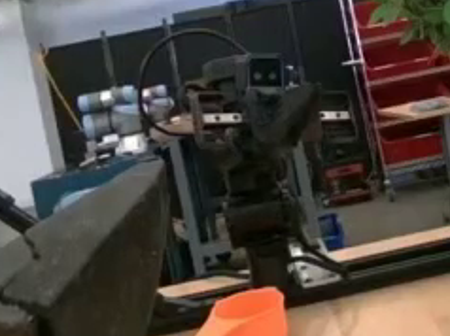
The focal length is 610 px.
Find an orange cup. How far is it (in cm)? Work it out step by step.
Location: (248, 319)
Edges: (199, 331), (283, 319)
Apparent size = √((283 - 199)² + (331 - 319)²) = 85 px
Real size ≈ 9.3 cm
Distance from the camera = focal length × real size / apparent size = 610 × 9.3 / 85 = 66.7 cm
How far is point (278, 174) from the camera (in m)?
0.73
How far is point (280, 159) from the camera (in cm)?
70.6
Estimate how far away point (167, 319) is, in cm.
77.4
